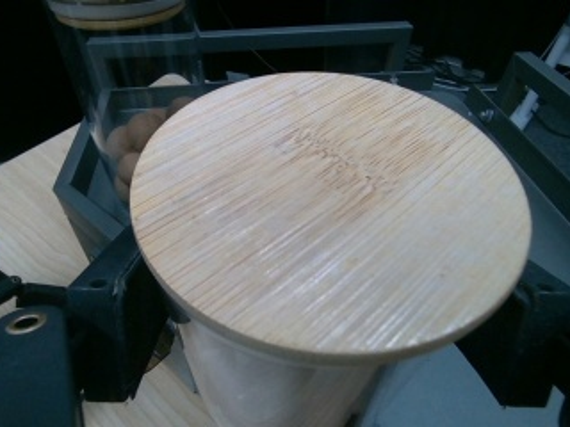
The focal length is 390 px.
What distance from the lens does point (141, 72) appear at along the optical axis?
0.167 m

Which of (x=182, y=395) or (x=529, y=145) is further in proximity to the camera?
(x=182, y=395)

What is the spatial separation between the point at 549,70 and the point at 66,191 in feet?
1.000

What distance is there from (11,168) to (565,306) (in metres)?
0.544

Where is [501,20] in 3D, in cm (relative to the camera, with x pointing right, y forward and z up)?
(91.9, 168.0, 82.3)

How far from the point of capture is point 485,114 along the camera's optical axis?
11.71 inches

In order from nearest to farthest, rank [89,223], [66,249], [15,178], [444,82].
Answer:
[89,223] → [66,249] → [15,178] → [444,82]

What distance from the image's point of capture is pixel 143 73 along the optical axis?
0.549ft

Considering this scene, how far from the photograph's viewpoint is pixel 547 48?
1569mm

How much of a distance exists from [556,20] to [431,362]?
1.885m

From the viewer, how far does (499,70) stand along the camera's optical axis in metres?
1.786

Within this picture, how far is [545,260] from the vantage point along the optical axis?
0.701 feet

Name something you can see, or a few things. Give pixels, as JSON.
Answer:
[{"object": "wood-lidded jar", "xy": [330, 232]}]

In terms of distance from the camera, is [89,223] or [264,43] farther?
[264,43]

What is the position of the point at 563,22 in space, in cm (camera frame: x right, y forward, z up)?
(107.5, 153.9, 74.1)

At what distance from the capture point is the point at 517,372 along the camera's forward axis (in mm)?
72

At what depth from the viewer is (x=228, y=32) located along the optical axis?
0.969 ft

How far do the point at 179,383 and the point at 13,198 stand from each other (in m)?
0.296
